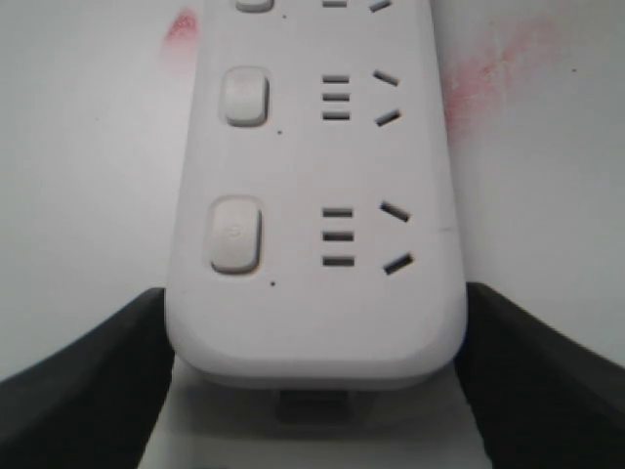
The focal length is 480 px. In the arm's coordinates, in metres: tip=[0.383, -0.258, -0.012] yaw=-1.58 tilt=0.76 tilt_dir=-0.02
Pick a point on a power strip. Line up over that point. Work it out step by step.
Power strip: at (322, 322)
Going straight down, the gripper lands at: (317, 340)
Error right in the image ~ 0.001 m
Error up in the image ~ 0.001 m
Image right, in the arm's axes = (cos(yaw), sin(yaw)) = (cos(-1.58), sin(-1.58)) = (-0.009, -1.000)
Image up, in the arm's axes = (-sin(yaw), cos(yaw)) = (1.000, -0.009)
Move = error right * image right + error up * image up = 0.001 * (-0.009, -1.000) + 0.001 * (1.000, -0.009) = (0.001, -0.001) m
New position = tip + move = (0.383, -0.258) + (0.001, -0.001) = (0.384, -0.259) m
Distance to move = sqrt(0.001**2 + (-0.001)**2) = 0.001 m
Lined up to begin with (within 0.02 m)? 0.001 < 0.02, so yes
